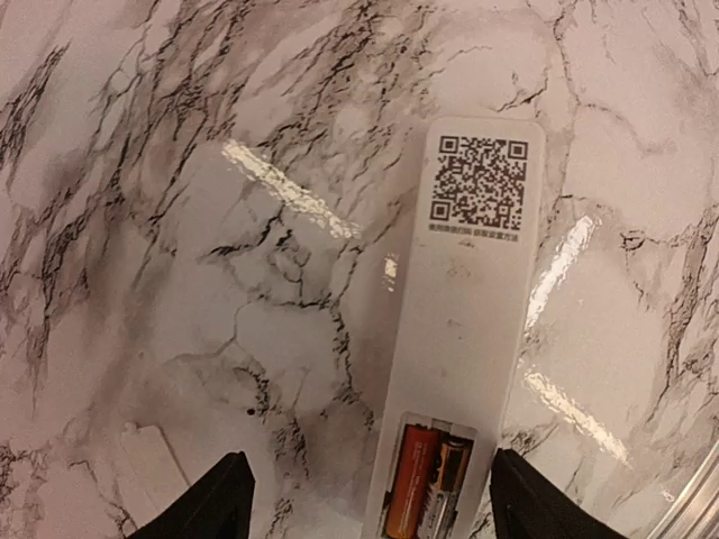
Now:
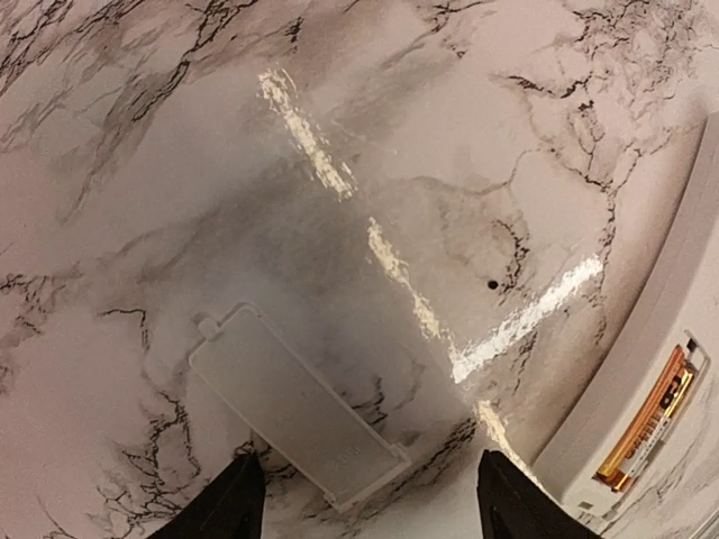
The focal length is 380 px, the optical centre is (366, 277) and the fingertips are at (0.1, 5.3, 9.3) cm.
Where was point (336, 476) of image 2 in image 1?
out of view
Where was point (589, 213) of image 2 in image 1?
[314, 332]
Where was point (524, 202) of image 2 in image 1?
[251, 347]
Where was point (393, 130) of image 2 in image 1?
[154, 330]
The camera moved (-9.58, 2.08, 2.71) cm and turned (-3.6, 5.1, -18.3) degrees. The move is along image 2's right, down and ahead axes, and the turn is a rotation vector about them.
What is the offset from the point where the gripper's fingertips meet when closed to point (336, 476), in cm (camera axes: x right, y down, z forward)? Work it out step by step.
In image 1: out of view, so can't triangulate
Estimated depth ≈ 9.8 cm
Right of the camera ≈ -0.8 cm
Down from the camera ≈ 5.7 cm
From the fingertips = (right, down, depth) - fingertips = (-0.8, 5.7, 9.8) - (0.1, 5.3, 9.3) = (-0.9, 0.4, 0.5) cm
Between the fingers? yes
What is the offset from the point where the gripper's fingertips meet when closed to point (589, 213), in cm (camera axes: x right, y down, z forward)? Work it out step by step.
In image 1: (314, 332)
Lens distortion: too large to triangulate
Estimated depth ≈ 9.5 cm
Right of the camera ≈ 6.4 cm
Down from the camera ≈ -1.8 cm
From the fingertips = (right, down, depth) - fingertips = (6.4, -1.8, 9.5) - (0.1, 5.3, 9.3) = (6.3, -7.1, 0.2) cm
Between the fingers? no
